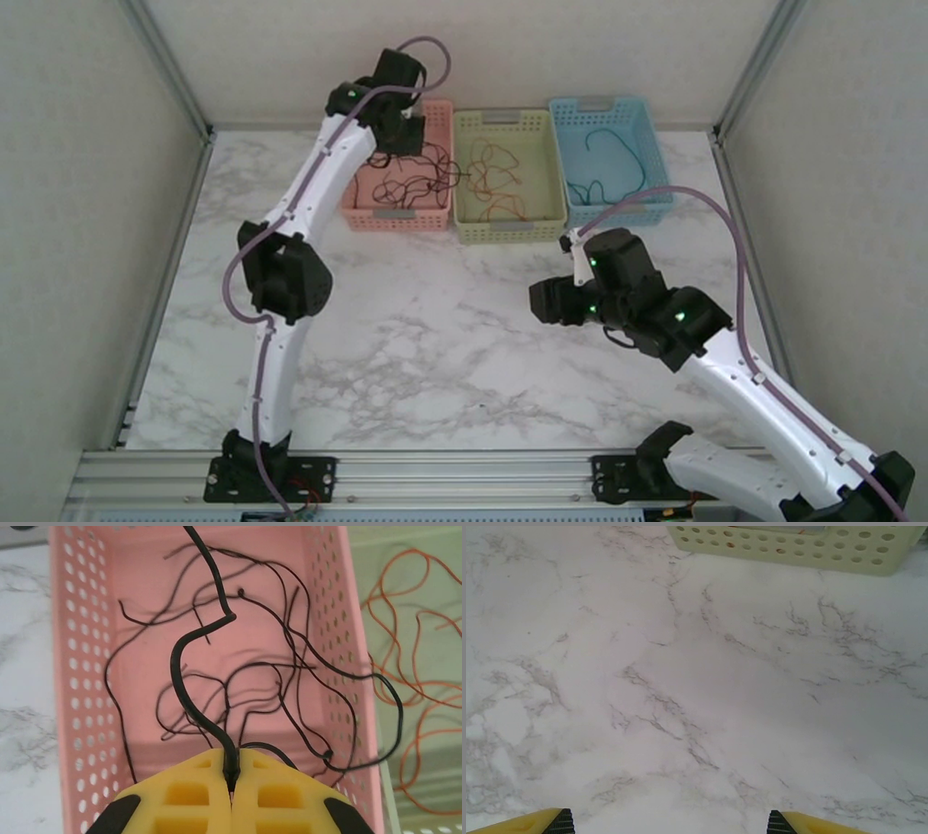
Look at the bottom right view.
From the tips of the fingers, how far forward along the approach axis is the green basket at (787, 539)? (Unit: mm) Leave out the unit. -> 237
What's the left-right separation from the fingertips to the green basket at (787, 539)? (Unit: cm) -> right by 9
